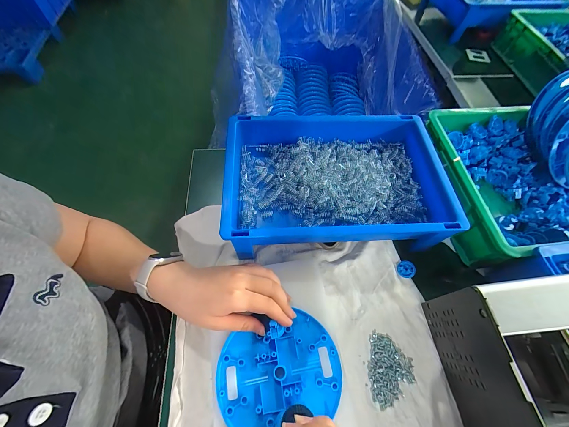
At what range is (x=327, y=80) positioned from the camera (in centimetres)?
92.2

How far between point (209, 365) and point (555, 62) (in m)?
0.93

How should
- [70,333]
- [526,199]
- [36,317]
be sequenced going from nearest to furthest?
[36,317] < [70,333] < [526,199]

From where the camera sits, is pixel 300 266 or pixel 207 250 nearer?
pixel 300 266

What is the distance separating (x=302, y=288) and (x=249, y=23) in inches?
33.86

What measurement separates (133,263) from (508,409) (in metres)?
0.44

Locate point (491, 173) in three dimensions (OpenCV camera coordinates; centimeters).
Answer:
(37.4, -7.2, 43.5)

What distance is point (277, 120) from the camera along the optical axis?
37.5 centimetres

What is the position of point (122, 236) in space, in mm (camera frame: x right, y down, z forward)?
(-225, 32, 332)

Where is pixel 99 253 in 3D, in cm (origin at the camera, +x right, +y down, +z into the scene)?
(-23.4, 5.1, 30.5)

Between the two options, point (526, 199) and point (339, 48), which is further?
point (339, 48)

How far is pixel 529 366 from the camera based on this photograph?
0.30 meters

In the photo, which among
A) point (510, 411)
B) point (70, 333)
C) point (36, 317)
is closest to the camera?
point (36, 317)

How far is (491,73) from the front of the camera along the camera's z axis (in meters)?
0.60

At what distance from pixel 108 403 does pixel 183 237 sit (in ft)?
0.68

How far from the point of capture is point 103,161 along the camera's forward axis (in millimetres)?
1672

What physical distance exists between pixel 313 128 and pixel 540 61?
0.63 metres

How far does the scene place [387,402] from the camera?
281mm

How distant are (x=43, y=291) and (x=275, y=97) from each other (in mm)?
809

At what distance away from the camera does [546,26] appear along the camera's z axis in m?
0.63

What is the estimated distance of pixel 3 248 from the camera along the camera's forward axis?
18.5cm

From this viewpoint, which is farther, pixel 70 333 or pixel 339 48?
pixel 339 48

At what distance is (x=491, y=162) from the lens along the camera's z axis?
17.30 inches
